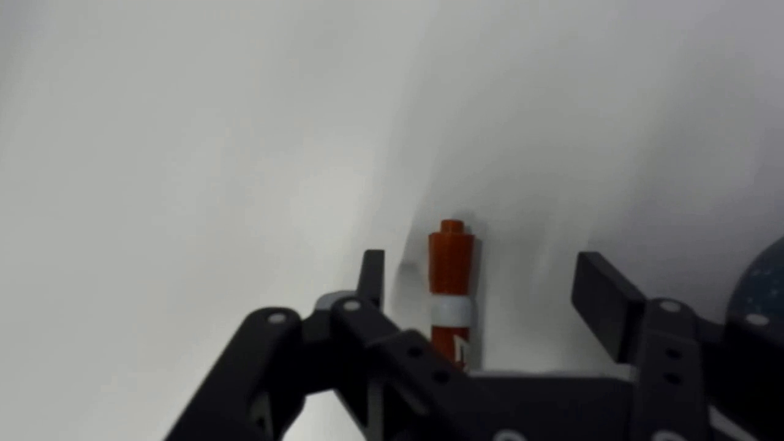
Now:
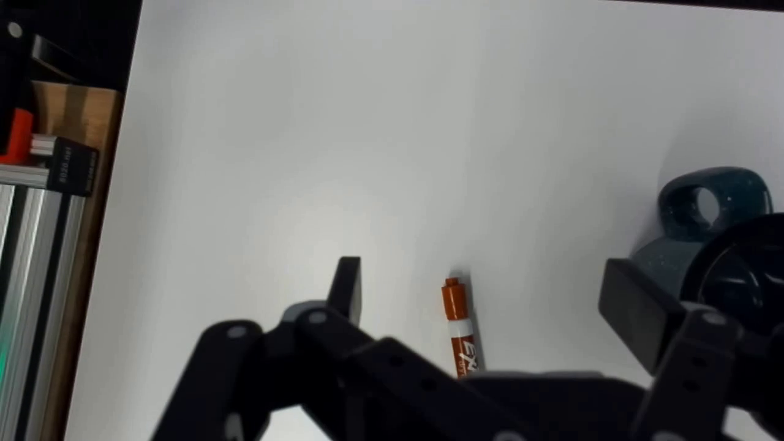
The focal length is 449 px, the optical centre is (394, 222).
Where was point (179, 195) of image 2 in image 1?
[58, 23]
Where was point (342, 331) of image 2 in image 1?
on the gripper
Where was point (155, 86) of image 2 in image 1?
out of view
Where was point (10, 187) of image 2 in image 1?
out of view
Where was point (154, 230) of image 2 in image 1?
[11, 70]
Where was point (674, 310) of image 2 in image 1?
on the gripper
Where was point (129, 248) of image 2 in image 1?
out of view
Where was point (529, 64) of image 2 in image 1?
out of view
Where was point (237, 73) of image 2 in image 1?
out of view
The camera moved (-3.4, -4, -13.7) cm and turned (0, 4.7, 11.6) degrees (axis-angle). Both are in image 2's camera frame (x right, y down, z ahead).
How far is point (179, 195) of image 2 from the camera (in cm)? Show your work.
Match in image 1: (58, 23)
Lens distortion: small
Without the rotation = (58, 23) rotated by (0, -4.7, -11.6) degrees = (-40, 89)
Disparity in x = -40 - 179 = -219 px
Pixels from centre = -40 - 394 = -434 px
Depth = (focal length * move right - pixels from centre * move ahead) / disparity = (449 * (-3.4) - (-434) * (-13.7)) / (-219) = (-1526.6 - 5945.8) / (-219) = -7472.4 / (-219) = 34.1 cm
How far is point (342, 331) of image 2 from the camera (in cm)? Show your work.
Match in image 1: it moves with the camera, so can't triangulate
Estimated depth ≈ 10.9 cm
